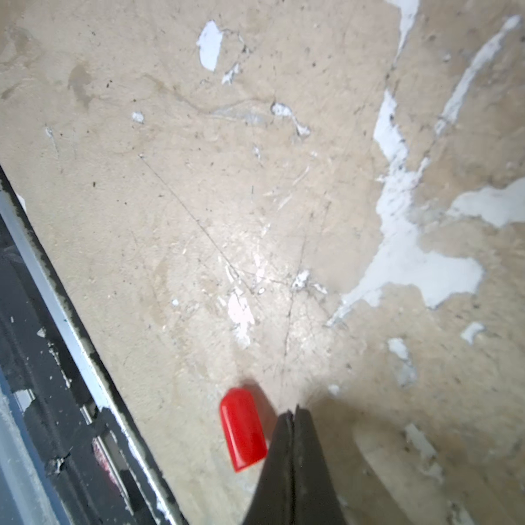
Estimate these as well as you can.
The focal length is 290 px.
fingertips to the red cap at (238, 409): 2 cm
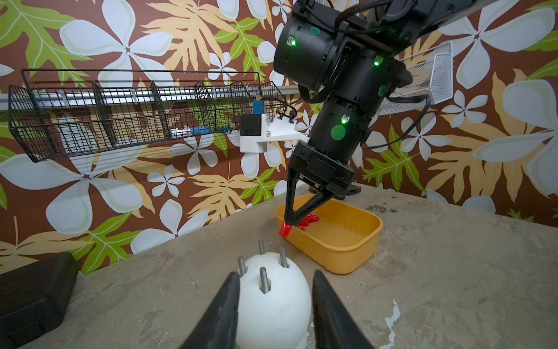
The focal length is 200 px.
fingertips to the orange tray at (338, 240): 42 cm
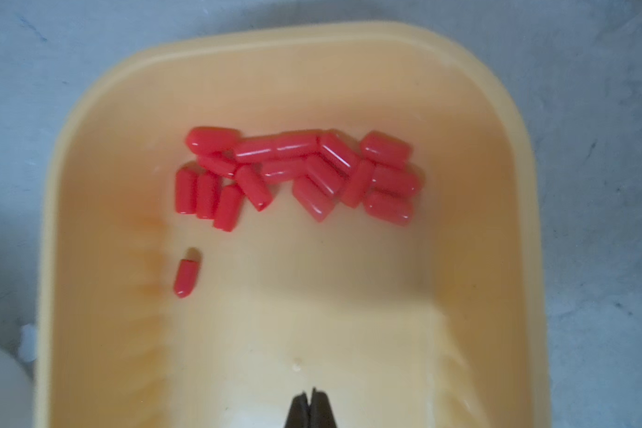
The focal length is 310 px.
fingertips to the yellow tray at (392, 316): 7 cm
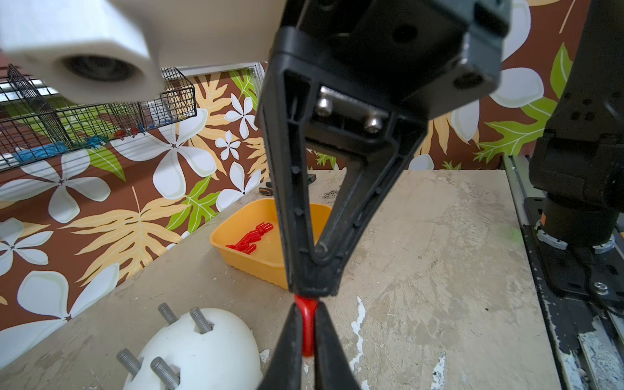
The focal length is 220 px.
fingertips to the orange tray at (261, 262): 25 cm
